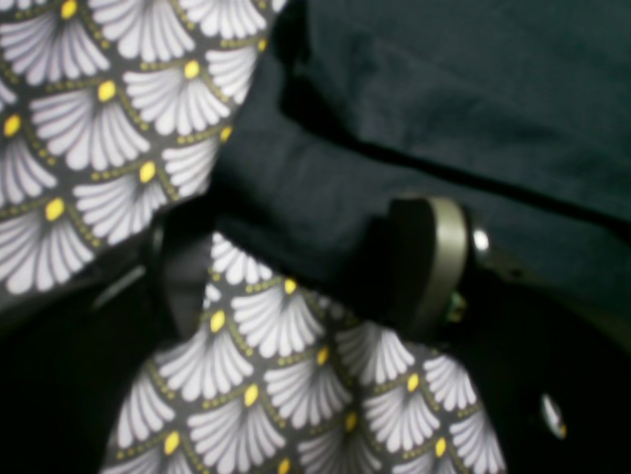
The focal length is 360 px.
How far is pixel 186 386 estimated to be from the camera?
11.3 cm

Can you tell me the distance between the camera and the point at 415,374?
135 millimetres

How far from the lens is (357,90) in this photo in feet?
0.420

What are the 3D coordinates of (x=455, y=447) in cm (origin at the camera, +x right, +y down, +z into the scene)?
(5.4, 8.1, 13.7)

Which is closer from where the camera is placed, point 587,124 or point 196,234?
point 196,234

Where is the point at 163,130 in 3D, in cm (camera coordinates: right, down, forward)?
(-5.0, -3.5, 11.7)

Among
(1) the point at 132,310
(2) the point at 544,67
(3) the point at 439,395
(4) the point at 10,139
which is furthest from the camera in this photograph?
(2) the point at 544,67

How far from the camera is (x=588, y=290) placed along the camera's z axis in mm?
159

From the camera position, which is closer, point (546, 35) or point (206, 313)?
point (206, 313)

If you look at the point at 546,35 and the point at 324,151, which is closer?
the point at 324,151

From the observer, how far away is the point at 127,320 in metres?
0.075

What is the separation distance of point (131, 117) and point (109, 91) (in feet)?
0.034

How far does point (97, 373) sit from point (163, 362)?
46mm

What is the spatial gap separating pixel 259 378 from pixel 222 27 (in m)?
0.123

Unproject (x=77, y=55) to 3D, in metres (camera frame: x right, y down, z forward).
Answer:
(-0.076, -0.058, 0.111)

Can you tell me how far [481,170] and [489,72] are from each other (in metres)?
0.047

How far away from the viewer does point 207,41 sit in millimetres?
123

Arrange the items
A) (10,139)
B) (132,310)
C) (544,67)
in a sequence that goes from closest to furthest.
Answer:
(132,310) < (10,139) < (544,67)

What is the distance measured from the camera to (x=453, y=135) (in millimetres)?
142

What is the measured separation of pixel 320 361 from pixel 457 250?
0.222 ft

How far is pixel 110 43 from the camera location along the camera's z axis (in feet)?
0.375

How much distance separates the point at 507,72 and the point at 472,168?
0.171 feet

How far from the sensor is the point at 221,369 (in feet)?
0.383
